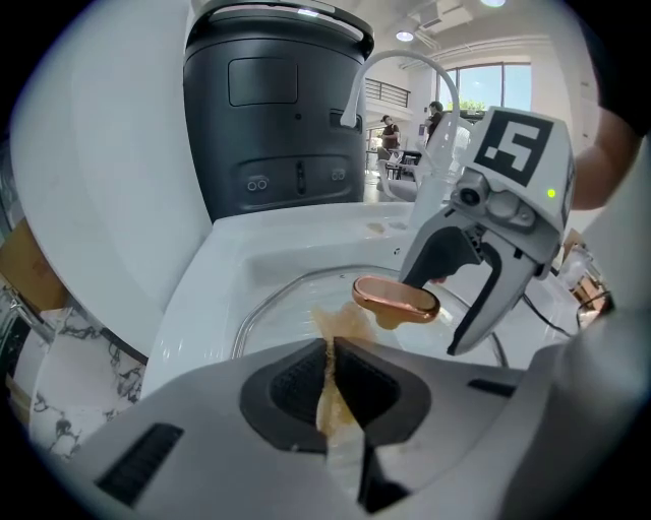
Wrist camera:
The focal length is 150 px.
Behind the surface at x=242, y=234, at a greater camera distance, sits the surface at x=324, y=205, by 2.4 inches.
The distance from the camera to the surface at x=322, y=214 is 12.4 inches.
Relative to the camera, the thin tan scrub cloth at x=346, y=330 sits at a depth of 4.7 inches.
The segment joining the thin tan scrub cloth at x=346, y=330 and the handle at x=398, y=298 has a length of 2.0 inches.
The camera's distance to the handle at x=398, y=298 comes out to 4.5 inches.
